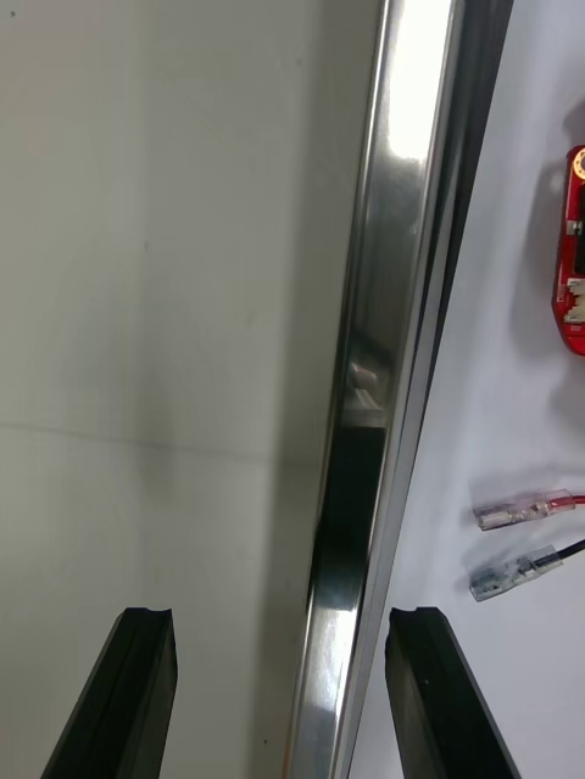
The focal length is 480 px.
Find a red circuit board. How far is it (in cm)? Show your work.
Pixel: (563, 298)
Opposite edges: (568, 153), (568, 346)
Size in the image = 346 − 153 = 193 px
Real size ≈ 3.7 cm
Distance = focal length × real size / size in the image = 480 × 3.7 / 193 = 9.2 cm
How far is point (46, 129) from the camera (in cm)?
10.0
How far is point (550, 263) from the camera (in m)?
0.101
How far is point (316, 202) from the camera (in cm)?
10.3
